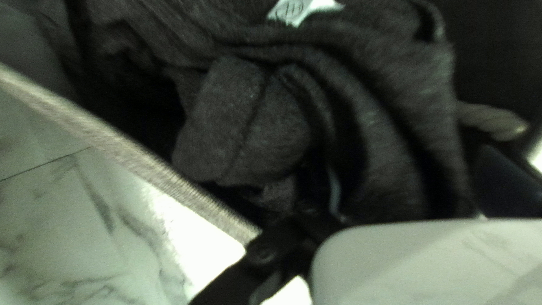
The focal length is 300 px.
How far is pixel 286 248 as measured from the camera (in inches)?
3.98

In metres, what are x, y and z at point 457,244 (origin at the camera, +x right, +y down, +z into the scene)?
(0.045, 0.020, 0.075)

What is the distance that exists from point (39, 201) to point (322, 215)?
270mm

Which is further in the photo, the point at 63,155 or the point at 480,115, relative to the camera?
the point at 63,155

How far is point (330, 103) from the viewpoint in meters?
0.129

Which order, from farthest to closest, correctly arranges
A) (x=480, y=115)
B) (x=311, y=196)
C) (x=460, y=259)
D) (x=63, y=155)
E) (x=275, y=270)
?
1. (x=63, y=155)
2. (x=480, y=115)
3. (x=311, y=196)
4. (x=275, y=270)
5. (x=460, y=259)

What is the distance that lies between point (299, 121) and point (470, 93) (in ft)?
0.490

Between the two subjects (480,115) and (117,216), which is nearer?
(480,115)

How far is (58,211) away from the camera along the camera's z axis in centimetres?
26.7

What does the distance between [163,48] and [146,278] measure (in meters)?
0.211

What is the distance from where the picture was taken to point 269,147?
13.3cm

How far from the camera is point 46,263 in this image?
0.899 feet

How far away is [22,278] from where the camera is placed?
0.898 ft

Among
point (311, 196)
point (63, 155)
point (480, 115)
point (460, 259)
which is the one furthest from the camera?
point (63, 155)

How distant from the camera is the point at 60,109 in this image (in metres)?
0.138

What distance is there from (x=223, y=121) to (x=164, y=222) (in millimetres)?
170

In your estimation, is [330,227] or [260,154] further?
[260,154]

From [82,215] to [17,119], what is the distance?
94mm

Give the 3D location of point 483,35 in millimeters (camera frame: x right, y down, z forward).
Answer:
(132, -79, 192)

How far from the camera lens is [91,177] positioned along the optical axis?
26.4 centimetres

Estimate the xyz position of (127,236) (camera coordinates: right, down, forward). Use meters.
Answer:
(-0.129, 0.067, 0.275)

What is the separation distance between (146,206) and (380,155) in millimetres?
216

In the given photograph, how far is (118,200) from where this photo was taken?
0.269 meters
